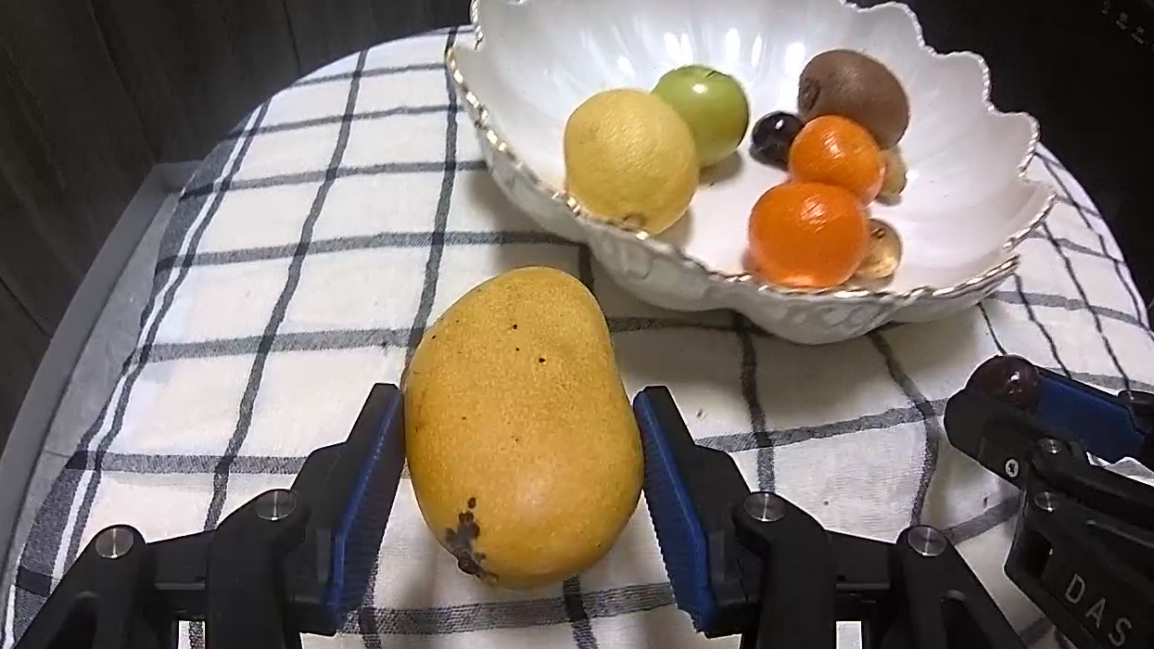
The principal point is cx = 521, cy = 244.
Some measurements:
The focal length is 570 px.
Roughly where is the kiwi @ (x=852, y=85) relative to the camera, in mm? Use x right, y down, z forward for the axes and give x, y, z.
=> 165, -84, 240
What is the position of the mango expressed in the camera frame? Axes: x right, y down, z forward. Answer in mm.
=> 1, 32, 98
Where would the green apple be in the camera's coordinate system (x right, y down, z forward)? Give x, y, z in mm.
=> 81, -71, 236
